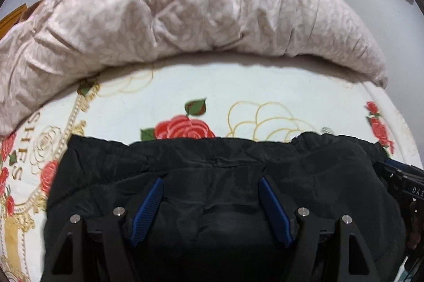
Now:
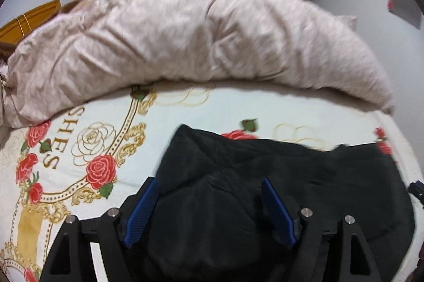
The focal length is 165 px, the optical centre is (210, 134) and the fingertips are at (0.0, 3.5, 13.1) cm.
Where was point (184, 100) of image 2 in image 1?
[126, 87]
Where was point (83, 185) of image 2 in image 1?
[39, 193]
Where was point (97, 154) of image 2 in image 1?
[47, 160]
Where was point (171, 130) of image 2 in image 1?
[106, 125]
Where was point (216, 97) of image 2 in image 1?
[162, 77]
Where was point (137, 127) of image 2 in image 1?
[78, 125]
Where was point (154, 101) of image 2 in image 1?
[96, 94]
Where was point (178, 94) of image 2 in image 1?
[121, 81]
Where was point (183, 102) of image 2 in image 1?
[124, 89]
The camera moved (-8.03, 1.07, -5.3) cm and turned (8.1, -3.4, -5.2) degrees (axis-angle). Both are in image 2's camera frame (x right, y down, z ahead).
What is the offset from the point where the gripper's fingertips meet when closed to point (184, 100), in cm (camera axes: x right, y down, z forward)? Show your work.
Same point in image 1: (126, 87)
Lens distortion: too large to triangulate
Estimated depth ≈ 34.5 cm
Right of the camera ≈ -5.4 cm
Down from the camera ≈ -7.4 cm
From the fingertips = (right, down, depth) - fingertips = (-5.4, -7.4, 34.5) - (0.0, 3.5, 13.1) = (-5.4, -10.9, 21.4) cm
Between the fingers? no
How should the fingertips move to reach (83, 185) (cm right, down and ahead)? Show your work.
Same point in image 1: (39, 193)
Lens distortion: too large to triangulate
Estimated depth ≈ 20.1 cm
Right of the camera ≈ -20.7 cm
Down from the camera ≈ 8.2 cm
From the fingertips = (right, down, depth) - fingertips = (-20.7, 8.2, 20.1) - (0.0, 3.5, 13.1) = (-20.7, 4.7, 7.0) cm
Between the fingers? no
